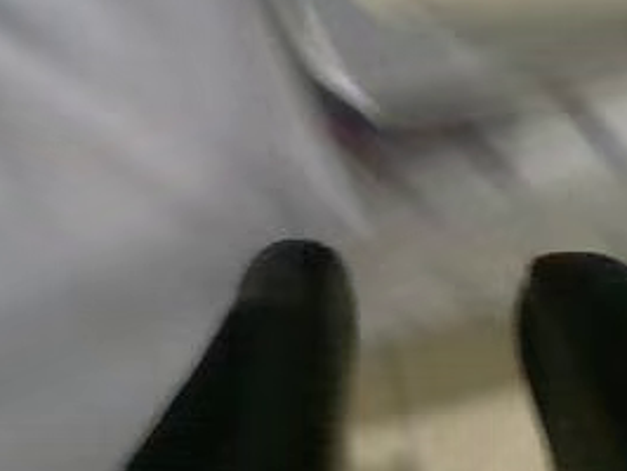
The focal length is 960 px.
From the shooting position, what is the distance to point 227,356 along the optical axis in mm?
88

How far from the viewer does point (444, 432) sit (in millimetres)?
588

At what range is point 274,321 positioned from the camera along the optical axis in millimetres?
94

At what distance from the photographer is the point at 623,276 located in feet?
0.325

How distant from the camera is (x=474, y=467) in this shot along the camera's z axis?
23.16 inches
